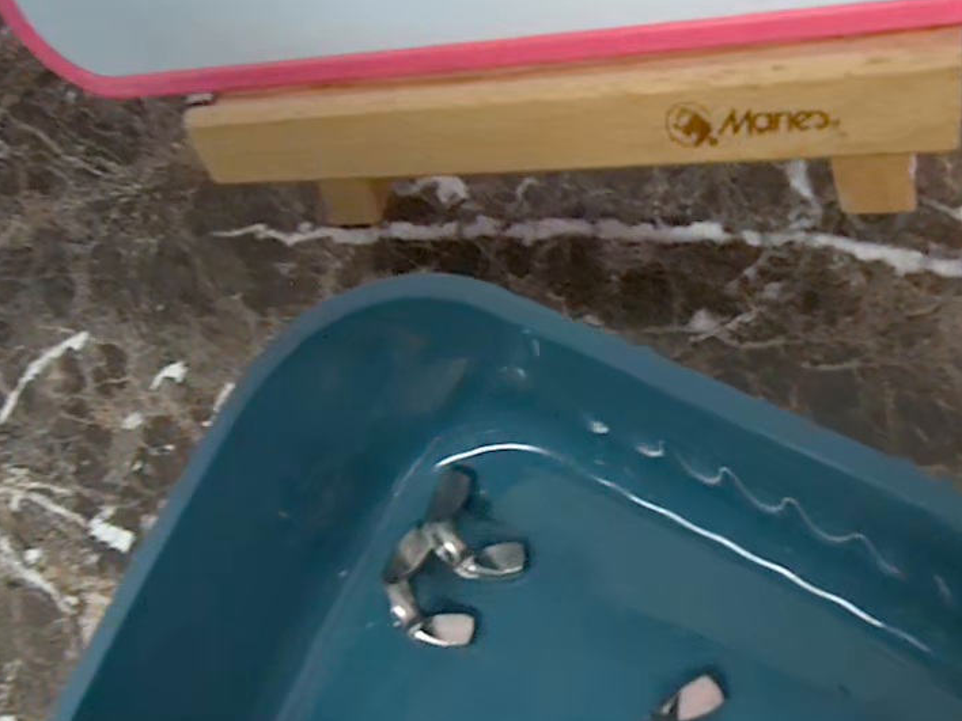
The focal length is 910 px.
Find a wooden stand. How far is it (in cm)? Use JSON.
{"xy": [859, 99], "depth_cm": 18.7}
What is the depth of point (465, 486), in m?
0.25
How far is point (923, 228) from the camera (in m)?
0.23
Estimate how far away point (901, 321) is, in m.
0.23
